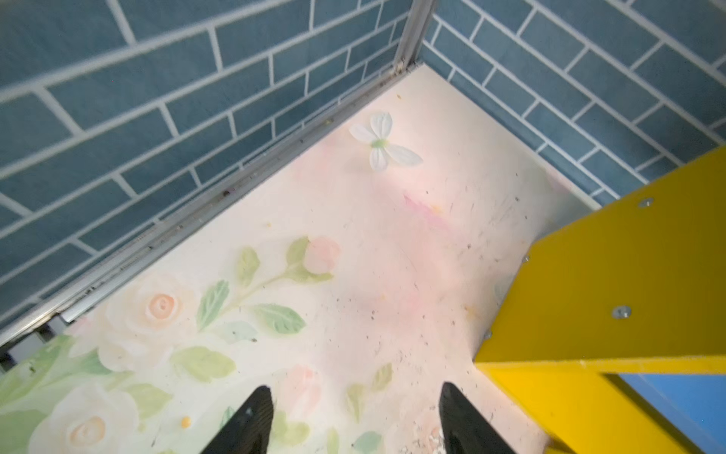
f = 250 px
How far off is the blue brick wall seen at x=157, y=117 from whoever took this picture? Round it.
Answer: Roughly 24 centimetres.
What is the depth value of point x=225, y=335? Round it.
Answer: Roughly 25 centimetres.
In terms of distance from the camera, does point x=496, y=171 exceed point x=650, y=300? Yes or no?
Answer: Yes.
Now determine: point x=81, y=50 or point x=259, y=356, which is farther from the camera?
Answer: Point x=259, y=356.
